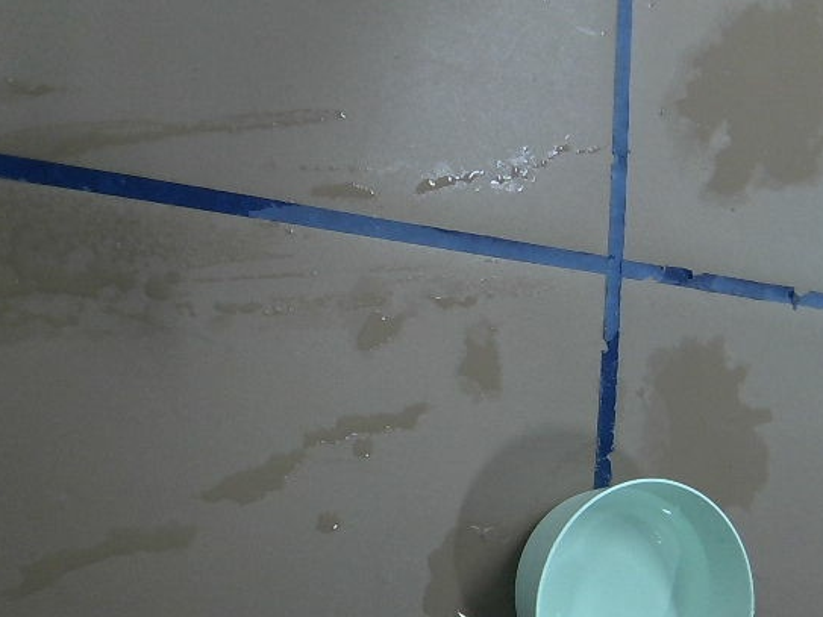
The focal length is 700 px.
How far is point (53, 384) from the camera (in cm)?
29.4
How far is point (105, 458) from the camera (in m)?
0.298
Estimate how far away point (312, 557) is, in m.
0.324
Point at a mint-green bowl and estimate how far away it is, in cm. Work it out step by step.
Pixel: (634, 572)
Opposite edges: (516, 597), (754, 597)
Span in pixels = 754 - 516 = 238 px
Physical span ≈ 11.9 cm
Distance from the camera = focal length * physical span / span in pixels = 700 * 11.9 / 238 = 35.0 cm
